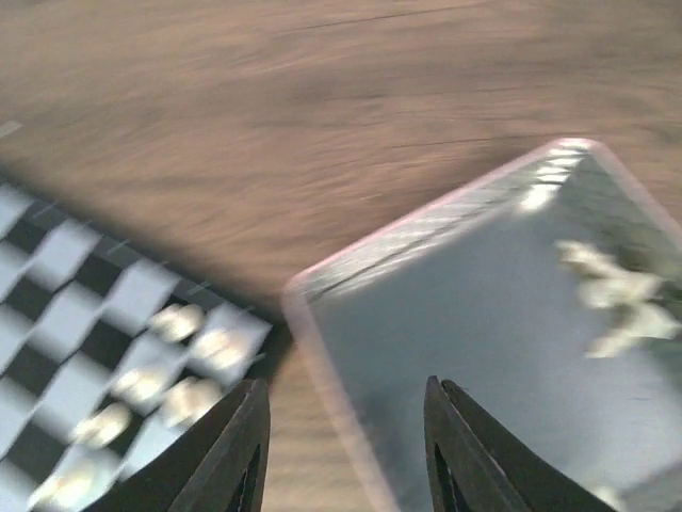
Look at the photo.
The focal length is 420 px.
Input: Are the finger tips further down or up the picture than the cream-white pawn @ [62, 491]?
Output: up
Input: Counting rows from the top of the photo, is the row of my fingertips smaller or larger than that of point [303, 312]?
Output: larger
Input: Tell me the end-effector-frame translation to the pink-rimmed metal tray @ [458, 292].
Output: right: 6.5 cm / down: 4.8 cm / forward: 13.4 cm
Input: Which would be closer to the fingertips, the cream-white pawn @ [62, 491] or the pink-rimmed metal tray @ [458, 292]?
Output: the pink-rimmed metal tray
